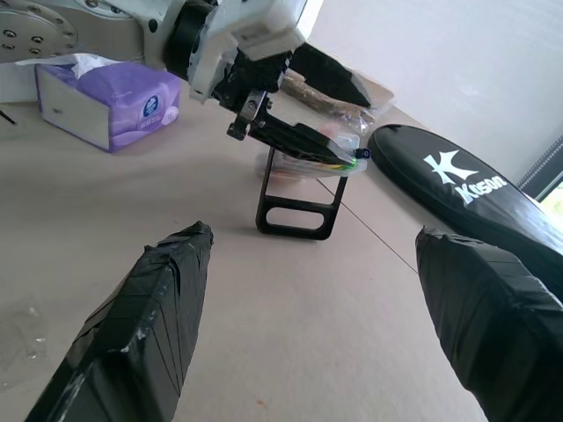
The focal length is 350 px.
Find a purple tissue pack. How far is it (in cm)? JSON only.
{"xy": [112, 105], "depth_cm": 33.1}
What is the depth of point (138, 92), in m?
0.36
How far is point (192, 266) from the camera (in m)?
0.08
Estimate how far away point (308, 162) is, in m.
0.29
